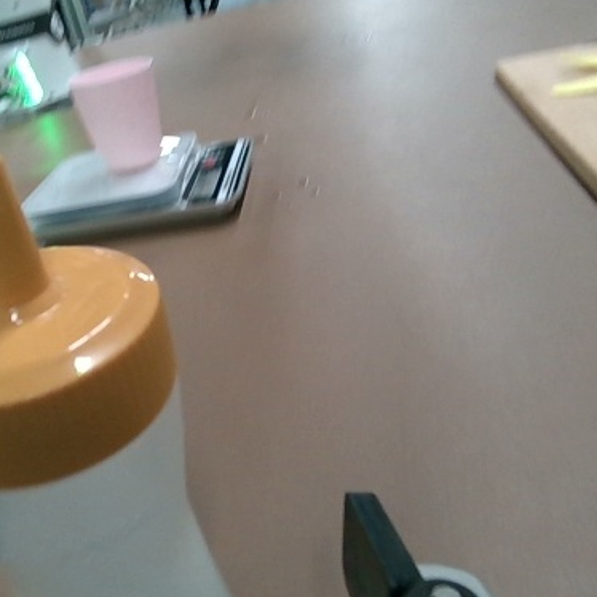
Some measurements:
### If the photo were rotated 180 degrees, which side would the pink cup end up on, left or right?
right

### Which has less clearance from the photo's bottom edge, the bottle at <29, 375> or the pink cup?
the bottle

